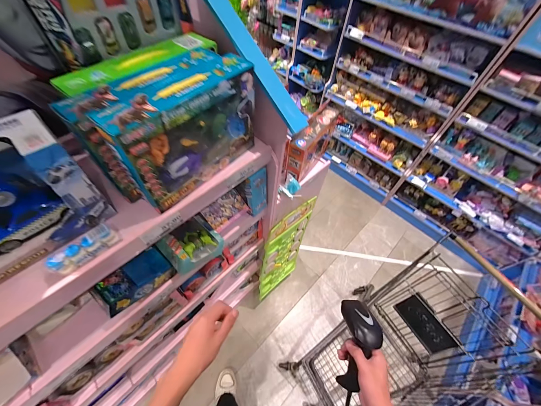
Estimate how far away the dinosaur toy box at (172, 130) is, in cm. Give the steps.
Edge pixels: (118, 158), (253, 65)
Actual size ≈ 34.1 cm
Apparent size = √((253 - 118)² + (158 - 65)²) = 164 px
Focal length ≈ 230 px
Depth = focal length · actual size / apparent size = 230 · 34.1 / 164 = 47.8 cm
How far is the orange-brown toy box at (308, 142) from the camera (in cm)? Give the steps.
Edge pixels: (338, 111), (284, 171)
Actual size ≈ 31.2 cm
Apparent size = √((338 - 284)² + (171 - 111)²) = 81 px
Depth = focal length · actual size / apparent size = 230 · 31.2 / 81 = 88.6 cm
